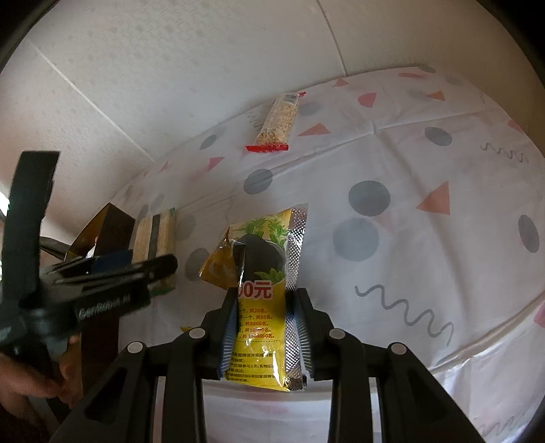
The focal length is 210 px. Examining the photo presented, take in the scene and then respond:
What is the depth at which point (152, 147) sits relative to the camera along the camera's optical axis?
334 millimetres

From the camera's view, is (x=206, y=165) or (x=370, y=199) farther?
(x=206, y=165)

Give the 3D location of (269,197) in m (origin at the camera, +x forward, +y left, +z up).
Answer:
(0.176, -0.001, 0.033)

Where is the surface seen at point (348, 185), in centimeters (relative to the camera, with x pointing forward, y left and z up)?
(14.8, -6.0, 3.8)

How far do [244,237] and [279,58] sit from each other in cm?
28.1

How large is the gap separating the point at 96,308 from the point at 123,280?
1.36 inches

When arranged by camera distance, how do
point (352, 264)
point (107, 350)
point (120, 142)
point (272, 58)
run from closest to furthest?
point (352, 264) → point (107, 350) → point (272, 58) → point (120, 142)

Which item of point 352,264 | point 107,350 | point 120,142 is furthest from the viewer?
point 120,142

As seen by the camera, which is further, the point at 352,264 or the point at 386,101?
the point at 386,101

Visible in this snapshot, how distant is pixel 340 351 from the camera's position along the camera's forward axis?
2.60 inches

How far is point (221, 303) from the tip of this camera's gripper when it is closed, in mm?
45

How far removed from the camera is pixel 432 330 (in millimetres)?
81

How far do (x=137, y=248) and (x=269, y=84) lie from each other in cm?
29.2

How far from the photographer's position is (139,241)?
19.4cm

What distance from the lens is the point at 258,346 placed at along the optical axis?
10.0 centimetres

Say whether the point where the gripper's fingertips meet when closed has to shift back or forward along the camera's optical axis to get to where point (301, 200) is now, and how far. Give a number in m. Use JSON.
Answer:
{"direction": "forward", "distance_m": 0.031}

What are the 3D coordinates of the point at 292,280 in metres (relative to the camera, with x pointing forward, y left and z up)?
(0.113, -0.013, -0.025)

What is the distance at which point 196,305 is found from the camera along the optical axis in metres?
0.159

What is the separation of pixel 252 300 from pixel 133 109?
369 mm

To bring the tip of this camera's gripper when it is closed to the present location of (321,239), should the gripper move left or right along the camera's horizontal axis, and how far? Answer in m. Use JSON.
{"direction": "right", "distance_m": 0.035}

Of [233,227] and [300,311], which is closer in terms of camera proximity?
[300,311]

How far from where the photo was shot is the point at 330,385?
94 millimetres

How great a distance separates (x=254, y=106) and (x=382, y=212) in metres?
0.274

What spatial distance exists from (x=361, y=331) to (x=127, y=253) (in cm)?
22.1

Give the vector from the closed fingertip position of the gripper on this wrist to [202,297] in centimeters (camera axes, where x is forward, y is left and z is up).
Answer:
(3.1, 5.5, -1.4)

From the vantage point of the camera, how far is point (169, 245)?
0.193m

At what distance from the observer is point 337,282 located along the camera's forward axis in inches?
4.77
